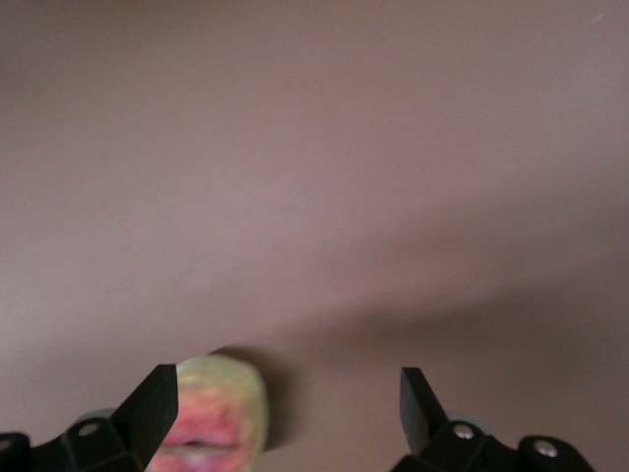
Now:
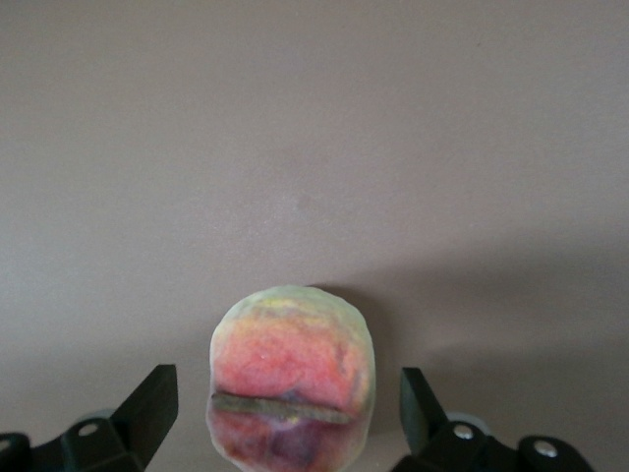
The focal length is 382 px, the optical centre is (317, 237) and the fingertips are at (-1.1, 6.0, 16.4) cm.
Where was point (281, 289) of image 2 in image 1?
[192, 363]
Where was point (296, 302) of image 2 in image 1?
[199, 376]
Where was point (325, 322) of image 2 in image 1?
[218, 389]
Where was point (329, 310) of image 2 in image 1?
[222, 379]
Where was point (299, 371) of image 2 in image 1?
[200, 425]
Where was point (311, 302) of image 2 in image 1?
[210, 374]
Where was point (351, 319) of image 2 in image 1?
[240, 381]
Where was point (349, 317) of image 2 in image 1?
[238, 380]
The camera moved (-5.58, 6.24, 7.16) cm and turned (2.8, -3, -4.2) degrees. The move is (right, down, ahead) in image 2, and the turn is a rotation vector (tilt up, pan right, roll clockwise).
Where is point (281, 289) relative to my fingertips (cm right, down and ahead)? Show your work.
In image 1: (192, 363)
Lens distortion: small
With the camera's turn undone = (192, 363) rotated by (-2.8, 3, 4.2) degrees = (202, 373)
Disparity in y = 373 - 289 = 84 px
Pixels from centre = 373 - 237 = 136 px
Depth = (focal length * move down - pixels from centre * move ahead) / disparity = (382 * 6.24 - 136 * 7.16) / 84 = (2383.68 - 973.76) / 84 = 1409.92 / 84 = 16.8 cm
Right of the camera = (x - centre x) * depth / focal length = (281 - 317) * 16.8 / 382 = -1.6 cm
Down from the camera = (y - centre y) * depth / focal length = (289 - 237) * 16.8 / 382 = 2.3 cm
From the fingertips = (right, down, depth) - fingertips = (-1.6, 2.3, 16.8) - (-1.1, 6.0, 16.4) = (-0.5, -3.7, 0.4) cm
If I closed now, would that point be between the fingertips? no
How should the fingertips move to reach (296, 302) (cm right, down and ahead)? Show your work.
In image 1: (199, 376)
Lens distortion: small
With the camera's turn undone = (199, 376) rotated by (-2.8, 3, 4.2) degrees = (208, 387)
Disparity in x = 208 - 296 = -88 px
Pixels from centre = 208 - 317 = -109 px
Depth = (focal length * move right - pixels from centre * move ahead) / disparity = (382 * (-5.58) - (-109) * 7.16) / (-88) = (-2131.56 - (-780.44)) / (-88) = -1351.12 / (-88) = 15.4 cm
Right of the camera = (x - centre x) * depth / focal length = (296 - 317) * 15.4 / 382 = -0.8 cm
Down from the camera = (y - centre y) * depth / focal length = (302 - 237) * 15.4 / 382 = 2.6 cm
From the fingertips = (right, down, depth) - fingertips = (-0.8, 2.6, 15.4) - (-1.1, 6.0, 16.4) = (0.3, -3.4, -1.0) cm
If I closed now, would that point be between the fingertips? no
